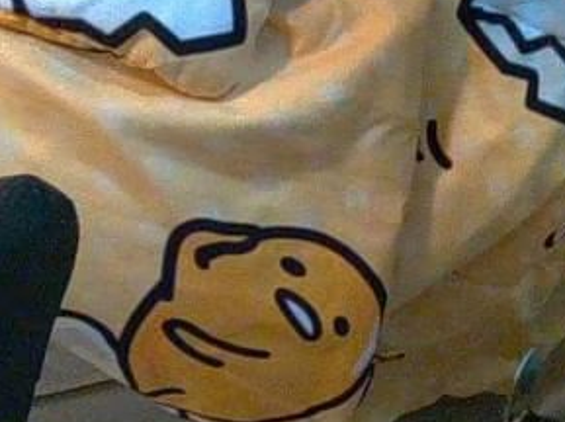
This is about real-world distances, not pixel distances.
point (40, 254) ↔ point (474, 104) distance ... 32.5 cm
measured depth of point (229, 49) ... 31.6 cm
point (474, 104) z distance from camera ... 38.7 cm
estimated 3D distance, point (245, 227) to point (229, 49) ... 8.0 cm
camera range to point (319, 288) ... 37.4 cm
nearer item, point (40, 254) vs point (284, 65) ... Point (40, 254)
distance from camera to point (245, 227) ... 35.3 cm
